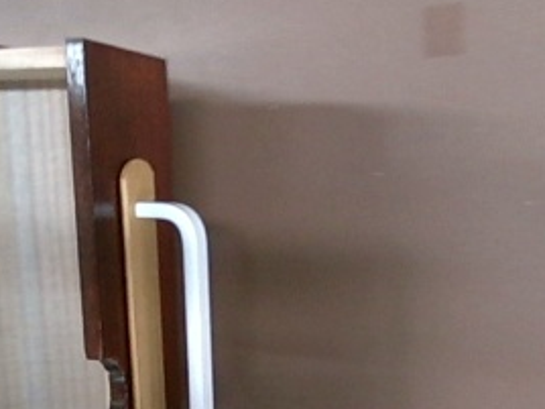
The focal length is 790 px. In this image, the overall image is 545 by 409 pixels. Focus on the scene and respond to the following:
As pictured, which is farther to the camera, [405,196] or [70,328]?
[405,196]

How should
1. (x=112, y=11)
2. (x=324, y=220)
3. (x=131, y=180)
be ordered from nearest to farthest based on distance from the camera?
1. (x=131, y=180)
2. (x=324, y=220)
3. (x=112, y=11)

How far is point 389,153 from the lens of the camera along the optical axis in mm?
500

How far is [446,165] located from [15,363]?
28.1 cm

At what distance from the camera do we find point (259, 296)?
0.538 meters

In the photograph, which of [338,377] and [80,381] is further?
[338,377]

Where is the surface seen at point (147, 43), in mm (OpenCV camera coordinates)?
(-81, -103, 551)

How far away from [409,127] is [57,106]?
0.675 feet

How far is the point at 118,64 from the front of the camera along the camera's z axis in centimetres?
38.8

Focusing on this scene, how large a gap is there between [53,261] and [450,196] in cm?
23.7

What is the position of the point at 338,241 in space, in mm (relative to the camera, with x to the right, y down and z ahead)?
(44, 25, 516)

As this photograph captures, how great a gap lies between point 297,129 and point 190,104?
0.251 ft

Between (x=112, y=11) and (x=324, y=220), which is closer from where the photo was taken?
(x=324, y=220)

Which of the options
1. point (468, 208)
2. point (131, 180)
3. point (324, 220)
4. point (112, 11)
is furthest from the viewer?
point (112, 11)

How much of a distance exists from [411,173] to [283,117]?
9.1 centimetres

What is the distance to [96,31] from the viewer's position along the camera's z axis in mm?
563

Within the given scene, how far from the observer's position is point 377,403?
51.6 centimetres

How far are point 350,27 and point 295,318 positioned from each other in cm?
18.9

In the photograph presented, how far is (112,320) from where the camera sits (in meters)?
0.372

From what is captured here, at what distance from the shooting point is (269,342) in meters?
0.539

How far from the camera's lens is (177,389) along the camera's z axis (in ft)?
1.336

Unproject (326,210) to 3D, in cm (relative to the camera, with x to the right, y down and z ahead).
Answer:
(3.6, 0.5, 51.7)

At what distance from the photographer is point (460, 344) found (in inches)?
19.43
